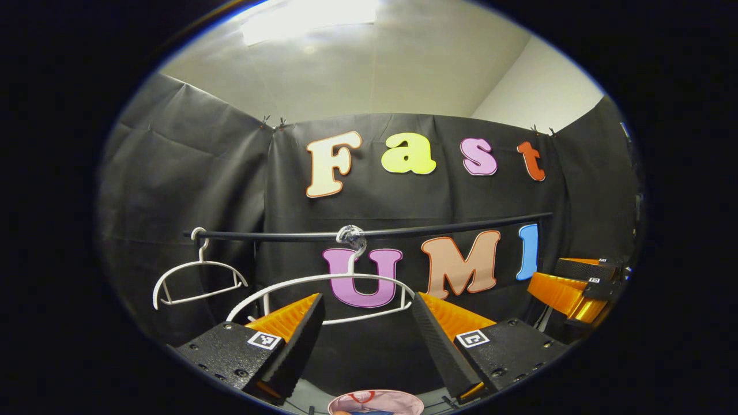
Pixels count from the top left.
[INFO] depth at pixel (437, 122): 30.7 inches.
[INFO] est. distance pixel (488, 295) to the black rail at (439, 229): 20.2 inches.
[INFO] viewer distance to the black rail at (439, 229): 11.5 inches.
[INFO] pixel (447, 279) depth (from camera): 21.4 inches.
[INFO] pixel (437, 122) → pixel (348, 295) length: 37.7 inches.
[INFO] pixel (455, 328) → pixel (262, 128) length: 43.1 inches.
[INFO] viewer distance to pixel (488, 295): 20.2 inches.
